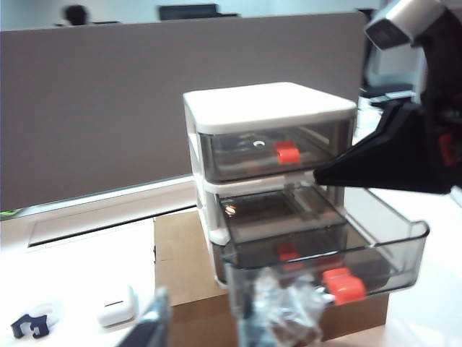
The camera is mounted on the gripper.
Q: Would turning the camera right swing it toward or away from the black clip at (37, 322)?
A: away from
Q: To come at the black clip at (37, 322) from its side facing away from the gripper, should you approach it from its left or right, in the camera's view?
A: left
